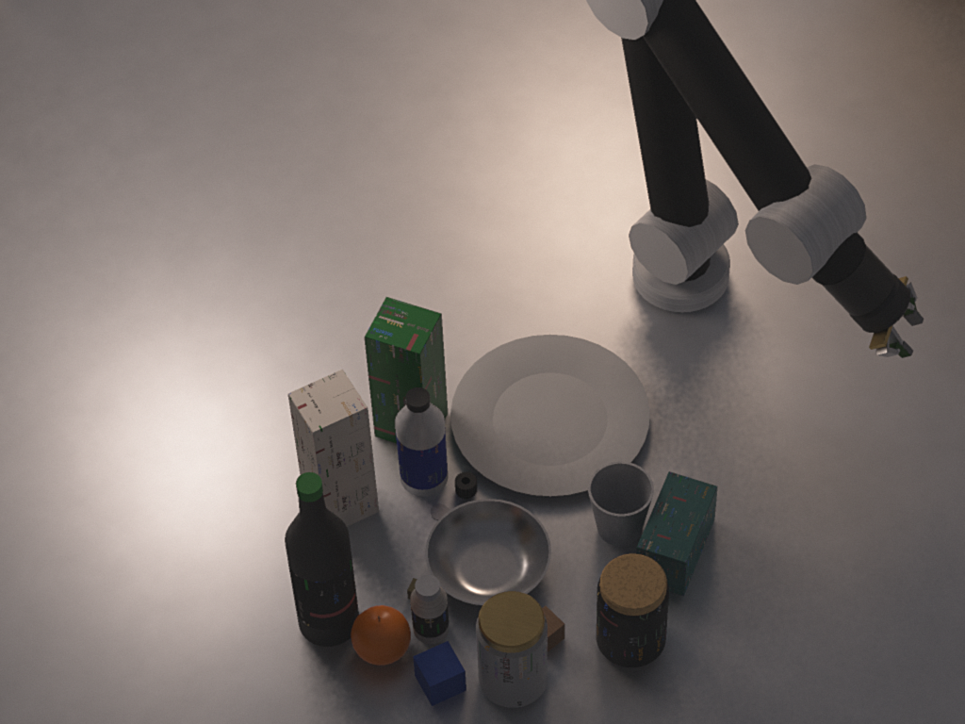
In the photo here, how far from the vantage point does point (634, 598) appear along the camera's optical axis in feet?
9.382

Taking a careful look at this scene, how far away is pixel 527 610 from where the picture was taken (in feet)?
9.330

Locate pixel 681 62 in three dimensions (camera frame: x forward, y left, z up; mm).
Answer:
(2920, -239, 359)

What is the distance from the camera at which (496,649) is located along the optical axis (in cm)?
283.1

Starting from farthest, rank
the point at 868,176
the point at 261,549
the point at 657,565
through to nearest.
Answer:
the point at 868,176
the point at 261,549
the point at 657,565

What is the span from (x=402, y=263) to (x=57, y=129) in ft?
1.863

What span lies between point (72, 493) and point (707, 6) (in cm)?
122.0

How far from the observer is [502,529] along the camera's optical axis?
3071 millimetres

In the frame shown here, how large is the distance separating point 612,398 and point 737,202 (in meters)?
0.389

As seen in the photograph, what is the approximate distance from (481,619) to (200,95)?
1.073 meters

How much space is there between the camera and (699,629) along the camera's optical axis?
298.7 centimetres

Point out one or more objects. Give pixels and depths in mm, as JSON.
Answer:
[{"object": "block", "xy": [439, 673], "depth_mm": 2906}, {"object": "bowl", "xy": [487, 551], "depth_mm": 3059}]

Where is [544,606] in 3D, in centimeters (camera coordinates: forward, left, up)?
(297.2, -7.5, -29.9)

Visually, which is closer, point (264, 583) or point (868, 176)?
point (264, 583)

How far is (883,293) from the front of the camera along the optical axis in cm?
296.6

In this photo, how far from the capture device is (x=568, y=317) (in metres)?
3.286

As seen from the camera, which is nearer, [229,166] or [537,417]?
[537,417]

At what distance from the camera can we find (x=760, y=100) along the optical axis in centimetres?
292.9
